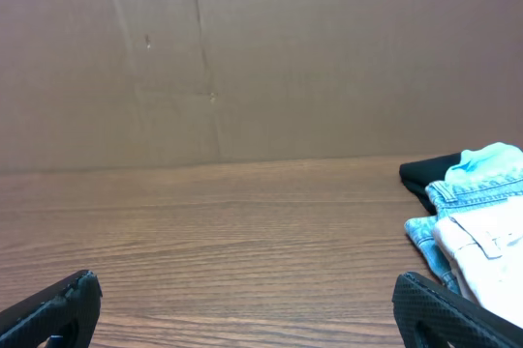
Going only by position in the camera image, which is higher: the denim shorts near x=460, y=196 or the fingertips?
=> the denim shorts near x=460, y=196
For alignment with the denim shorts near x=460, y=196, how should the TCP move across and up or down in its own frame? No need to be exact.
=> right by 0.25 meters, down by 0.11 meters
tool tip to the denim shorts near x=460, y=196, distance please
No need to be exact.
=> 0.37 meters
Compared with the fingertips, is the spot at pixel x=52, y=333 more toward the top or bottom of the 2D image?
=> bottom
